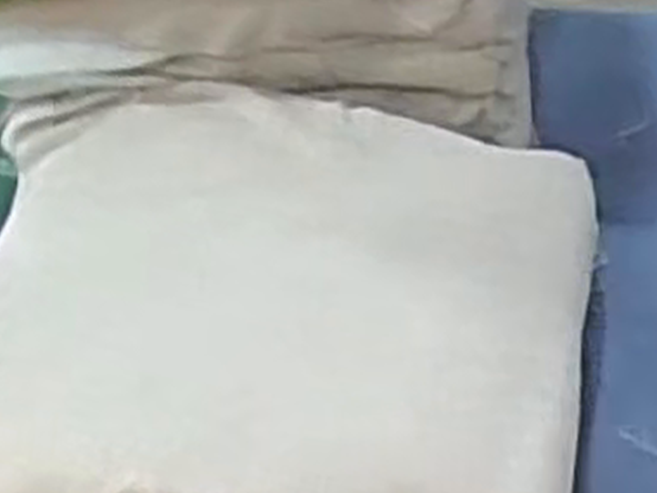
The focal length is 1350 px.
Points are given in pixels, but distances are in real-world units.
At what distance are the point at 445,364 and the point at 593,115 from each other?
21.02 inches

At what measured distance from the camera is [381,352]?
1013 millimetres

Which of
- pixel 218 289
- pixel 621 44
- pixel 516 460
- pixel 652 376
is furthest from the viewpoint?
pixel 621 44

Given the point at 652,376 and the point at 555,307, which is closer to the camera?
the point at 555,307

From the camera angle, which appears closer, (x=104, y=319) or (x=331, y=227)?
(x=104, y=319)

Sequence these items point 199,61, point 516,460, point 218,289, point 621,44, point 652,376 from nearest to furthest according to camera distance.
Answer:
1. point 516,460
2. point 218,289
3. point 652,376
4. point 199,61
5. point 621,44

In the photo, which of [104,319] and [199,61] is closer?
[104,319]

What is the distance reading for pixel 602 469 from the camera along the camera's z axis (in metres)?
1.08

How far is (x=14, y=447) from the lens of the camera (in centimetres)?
92.6

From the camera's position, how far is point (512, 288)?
1062 millimetres

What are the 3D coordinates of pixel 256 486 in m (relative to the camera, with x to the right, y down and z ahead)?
(-0.049, 0.162, 0.917)

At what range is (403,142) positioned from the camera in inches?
48.26

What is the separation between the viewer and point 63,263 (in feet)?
3.47

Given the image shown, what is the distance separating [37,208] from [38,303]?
0.393 ft

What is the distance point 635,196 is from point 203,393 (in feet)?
2.02

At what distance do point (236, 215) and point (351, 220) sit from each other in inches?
3.80

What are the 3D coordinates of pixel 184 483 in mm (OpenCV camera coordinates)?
(-98, 160, 914)

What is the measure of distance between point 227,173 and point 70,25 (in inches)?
11.84

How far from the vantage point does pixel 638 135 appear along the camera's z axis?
57.09 inches

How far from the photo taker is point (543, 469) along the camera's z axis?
938 millimetres

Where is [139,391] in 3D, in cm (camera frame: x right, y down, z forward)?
(-13.5, 10.4, 96.3)

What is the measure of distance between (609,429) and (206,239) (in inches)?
14.39

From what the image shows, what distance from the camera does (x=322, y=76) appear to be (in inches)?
52.77
